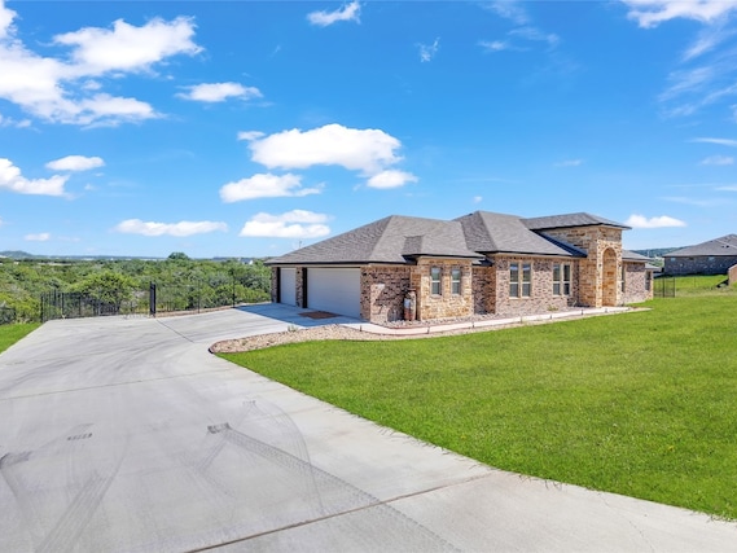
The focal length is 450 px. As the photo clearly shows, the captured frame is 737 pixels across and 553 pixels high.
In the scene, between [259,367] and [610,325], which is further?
[610,325]

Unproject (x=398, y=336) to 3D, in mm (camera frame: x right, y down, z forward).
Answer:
(1103, 2217, 16587)

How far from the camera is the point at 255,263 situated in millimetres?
56702

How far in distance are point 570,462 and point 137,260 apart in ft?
272

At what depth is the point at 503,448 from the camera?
6.19m

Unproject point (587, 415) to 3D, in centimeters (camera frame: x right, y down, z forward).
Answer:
(365, 231, 750)

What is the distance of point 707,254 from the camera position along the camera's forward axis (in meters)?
50.8

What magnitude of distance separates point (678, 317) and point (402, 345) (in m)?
12.8

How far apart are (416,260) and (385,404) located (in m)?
12.2

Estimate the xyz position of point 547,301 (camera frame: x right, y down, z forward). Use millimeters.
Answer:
(10137, 1399, 25481)

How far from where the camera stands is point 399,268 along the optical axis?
20.1 metres

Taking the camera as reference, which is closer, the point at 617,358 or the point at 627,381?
the point at 627,381

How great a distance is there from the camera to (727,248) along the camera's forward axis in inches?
1974

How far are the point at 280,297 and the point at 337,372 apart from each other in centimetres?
1738

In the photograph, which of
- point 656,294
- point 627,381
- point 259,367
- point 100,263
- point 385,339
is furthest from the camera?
point 100,263

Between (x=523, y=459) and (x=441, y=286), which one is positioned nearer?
(x=523, y=459)

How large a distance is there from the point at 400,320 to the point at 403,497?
15260mm

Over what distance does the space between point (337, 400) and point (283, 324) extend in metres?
10.9

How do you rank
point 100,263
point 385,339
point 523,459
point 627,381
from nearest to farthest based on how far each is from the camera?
point 523,459, point 627,381, point 385,339, point 100,263

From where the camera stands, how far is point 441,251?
2036 centimetres

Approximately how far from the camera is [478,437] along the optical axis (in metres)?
6.61

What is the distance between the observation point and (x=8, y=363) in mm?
12900

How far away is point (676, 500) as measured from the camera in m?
4.75
